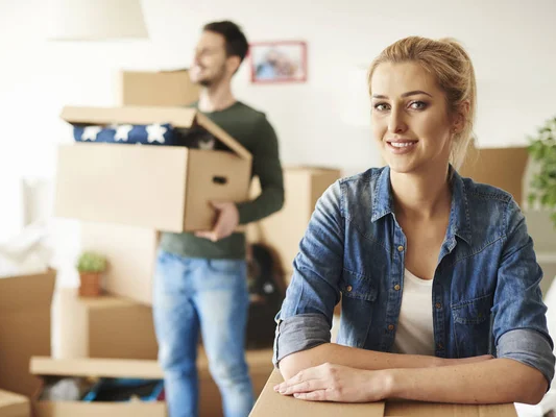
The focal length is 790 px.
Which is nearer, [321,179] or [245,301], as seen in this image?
[245,301]

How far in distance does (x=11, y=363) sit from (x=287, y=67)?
1852 mm

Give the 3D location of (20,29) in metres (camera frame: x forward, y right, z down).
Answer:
(3.86, -1.27, -0.88)

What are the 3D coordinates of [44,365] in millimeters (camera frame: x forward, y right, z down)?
(2728, -811, 545)

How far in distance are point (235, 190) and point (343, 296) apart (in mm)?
1062

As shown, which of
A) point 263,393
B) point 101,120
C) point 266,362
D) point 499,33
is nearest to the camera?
point 263,393

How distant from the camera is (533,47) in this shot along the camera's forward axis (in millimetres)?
3714

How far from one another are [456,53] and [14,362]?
2291mm

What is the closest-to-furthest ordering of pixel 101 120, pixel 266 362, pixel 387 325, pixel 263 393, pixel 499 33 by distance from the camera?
pixel 263 393 < pixel 387 325 < pixel 101 120 < pixel 266 362 < pixel 499 33

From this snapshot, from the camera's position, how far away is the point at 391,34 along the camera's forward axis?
12.4 feet

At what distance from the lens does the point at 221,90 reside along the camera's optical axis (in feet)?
7.91

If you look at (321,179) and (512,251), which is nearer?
(512,251)

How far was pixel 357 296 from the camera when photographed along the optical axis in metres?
1.28

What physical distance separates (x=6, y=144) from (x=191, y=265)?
197cm

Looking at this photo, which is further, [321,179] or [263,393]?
[321,179]

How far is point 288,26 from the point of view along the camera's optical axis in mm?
3803

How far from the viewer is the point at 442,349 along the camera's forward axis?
4.15 ft

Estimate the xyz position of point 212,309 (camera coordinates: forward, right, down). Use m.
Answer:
(2.28, -0.19, 0.29)

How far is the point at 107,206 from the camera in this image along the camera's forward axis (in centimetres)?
227

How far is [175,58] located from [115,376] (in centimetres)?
174

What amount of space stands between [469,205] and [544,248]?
7.32 ft

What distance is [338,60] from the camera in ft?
12.4

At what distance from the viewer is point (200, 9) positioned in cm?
385
